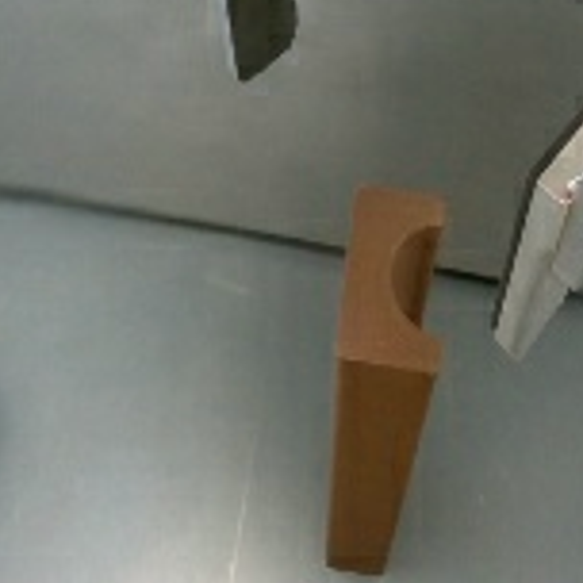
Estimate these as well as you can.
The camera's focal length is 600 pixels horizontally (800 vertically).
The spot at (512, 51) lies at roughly 31.8 cm from the camera.
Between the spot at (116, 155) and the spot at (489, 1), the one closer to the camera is the spot at (489, 1).
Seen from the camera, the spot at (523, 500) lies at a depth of 29.4 cm.
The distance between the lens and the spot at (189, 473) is 30.8 cm.
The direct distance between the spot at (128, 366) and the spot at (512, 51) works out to 24.7 cm.
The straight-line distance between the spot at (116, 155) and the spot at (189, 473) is 15.4 cm.
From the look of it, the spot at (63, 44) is 36.2 cm from the camera.
